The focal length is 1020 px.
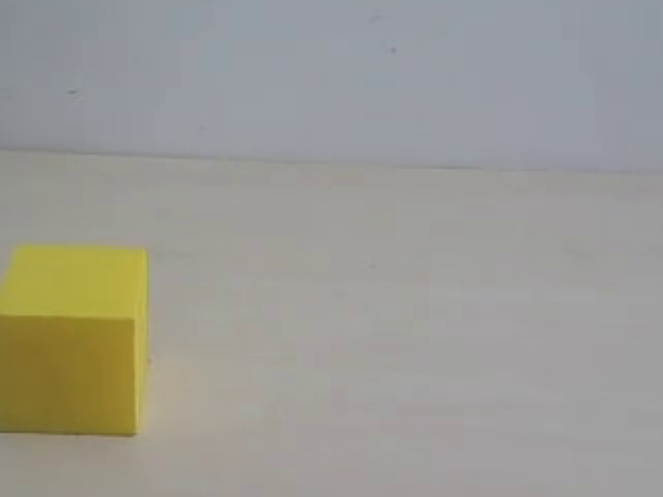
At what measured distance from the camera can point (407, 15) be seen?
0.565m

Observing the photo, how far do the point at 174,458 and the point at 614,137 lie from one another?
36.1 centimetres

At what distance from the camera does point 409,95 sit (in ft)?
1.935

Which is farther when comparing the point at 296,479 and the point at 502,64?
the point at 502,64

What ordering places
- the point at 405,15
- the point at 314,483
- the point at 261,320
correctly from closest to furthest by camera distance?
1. the point at 314,483
2. the point at 261,320
3. the point at 405,15

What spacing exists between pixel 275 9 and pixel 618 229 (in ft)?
0.713

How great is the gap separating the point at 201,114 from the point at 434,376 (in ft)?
0.788

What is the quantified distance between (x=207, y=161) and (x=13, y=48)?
127mm

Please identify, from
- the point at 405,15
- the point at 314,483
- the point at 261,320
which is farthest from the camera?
the point at 405,15

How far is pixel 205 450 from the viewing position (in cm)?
36.9

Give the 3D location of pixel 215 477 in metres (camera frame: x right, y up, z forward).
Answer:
(-0.041, -0.082, 0.357)

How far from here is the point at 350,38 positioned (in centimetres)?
56.9

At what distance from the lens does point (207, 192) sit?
1.844 ft

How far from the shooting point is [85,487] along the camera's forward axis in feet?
1.133

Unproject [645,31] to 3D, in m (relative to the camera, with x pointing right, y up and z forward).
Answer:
(0.168, 0.117, 0.582)

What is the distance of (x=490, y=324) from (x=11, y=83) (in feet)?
0.996

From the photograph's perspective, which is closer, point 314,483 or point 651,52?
point 314,483

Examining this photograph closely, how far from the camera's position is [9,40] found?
55.8cm

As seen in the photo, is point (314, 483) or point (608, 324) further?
point (608, 324)

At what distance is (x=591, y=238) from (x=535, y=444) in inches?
7.35

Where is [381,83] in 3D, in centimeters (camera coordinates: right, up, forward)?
(2.7, 9.3, 58.5)

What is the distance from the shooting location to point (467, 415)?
0.403 metres

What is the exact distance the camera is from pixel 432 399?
410 millimetres
